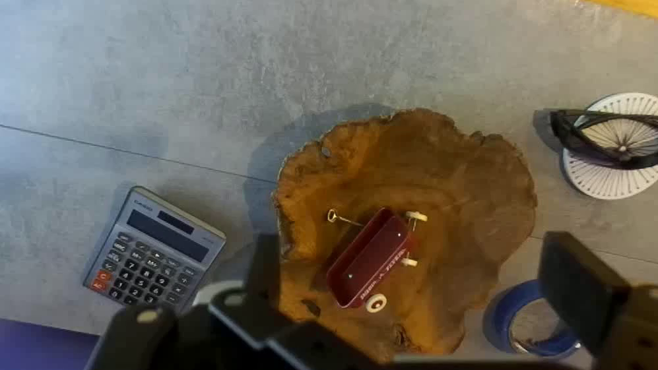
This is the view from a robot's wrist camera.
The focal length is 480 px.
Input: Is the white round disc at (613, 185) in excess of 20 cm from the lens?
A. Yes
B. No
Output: A.
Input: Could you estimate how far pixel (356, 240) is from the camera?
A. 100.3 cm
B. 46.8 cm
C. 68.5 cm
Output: B.
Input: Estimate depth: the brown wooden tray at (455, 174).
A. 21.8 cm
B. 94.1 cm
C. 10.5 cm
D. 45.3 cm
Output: D.
